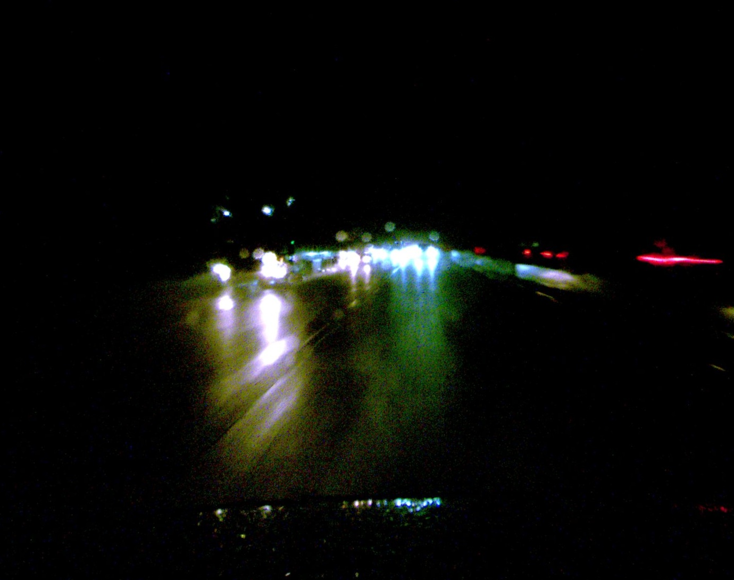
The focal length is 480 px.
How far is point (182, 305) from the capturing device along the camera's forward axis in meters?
16.2

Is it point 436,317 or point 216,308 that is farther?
point 216,308

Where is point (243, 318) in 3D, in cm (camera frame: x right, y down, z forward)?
(-302, 69, 1243)

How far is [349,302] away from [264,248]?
7538 mm

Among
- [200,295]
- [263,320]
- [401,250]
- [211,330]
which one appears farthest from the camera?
[401,250]

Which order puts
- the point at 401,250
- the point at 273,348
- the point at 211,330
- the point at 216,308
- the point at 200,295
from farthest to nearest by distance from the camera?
the point at 401,250 → the point at 200,295 → the point at 216,308 → the point at 211,330 → the point at 273,348

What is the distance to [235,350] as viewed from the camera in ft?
28.3

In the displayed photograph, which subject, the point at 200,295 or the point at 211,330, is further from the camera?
the point at 200,295

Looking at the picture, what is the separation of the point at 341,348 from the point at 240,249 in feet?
46.3

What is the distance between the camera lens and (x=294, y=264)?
2425 cm

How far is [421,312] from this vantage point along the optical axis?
11.9 meters

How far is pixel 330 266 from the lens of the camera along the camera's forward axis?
108ft

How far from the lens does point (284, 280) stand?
22469 millimetres

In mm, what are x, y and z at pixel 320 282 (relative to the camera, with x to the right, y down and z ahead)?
(-2255, -392, 24234)

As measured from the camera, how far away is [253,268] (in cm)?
2124

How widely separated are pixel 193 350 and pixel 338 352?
269 cm

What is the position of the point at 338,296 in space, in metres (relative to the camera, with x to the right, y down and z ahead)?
(-0.97, 0.21, 17.04)

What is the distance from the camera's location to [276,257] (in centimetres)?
2137

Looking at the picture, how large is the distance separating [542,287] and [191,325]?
933 centimetres

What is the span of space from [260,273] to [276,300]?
500 centimetres

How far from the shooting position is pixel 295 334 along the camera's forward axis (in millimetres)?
9975

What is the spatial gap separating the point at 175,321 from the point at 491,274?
15454 mm

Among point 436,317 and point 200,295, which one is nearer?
point 436,317
